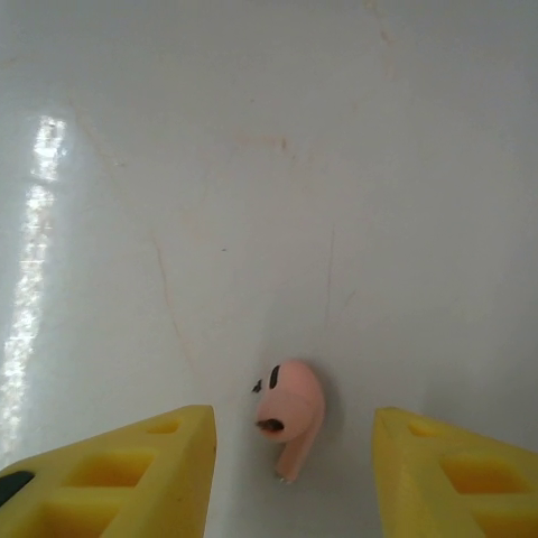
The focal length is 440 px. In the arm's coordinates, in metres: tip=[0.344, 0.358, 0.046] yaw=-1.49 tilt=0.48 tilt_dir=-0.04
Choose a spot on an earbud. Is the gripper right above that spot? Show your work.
Earbud: at (291, 408)
Going straight down, the gripper lands at: (291, 413)
Offset right in the picture ≈ 0.000 m
Offset up in the picture ≈ 0.001 m
Picture right, in the arm's axes = (cos(yaw), sin(yaw)) = (cos(-1.49), sin(-1.49)) = (0.081, -0.997)
Picture up, in the arm's axes = (-sin(yaw), cos(yaw)) = (0.997, 0.081)
Move = offset right * picture right + offset up * picture up = 0.000 * (0.081, -0.997) + 0.001 * (0.997, 0.081) = (0.001, 0.000) m
Goal = tip + move = (0.344, 0.358) + (0.001, 0.000) = (0.345, 0.358) m
Length of the move = sqrt(0.001^2 + 0.000^2) = 0.001 m
Lined up (within 0.02 m)? 0.001 < 0.02, so yes
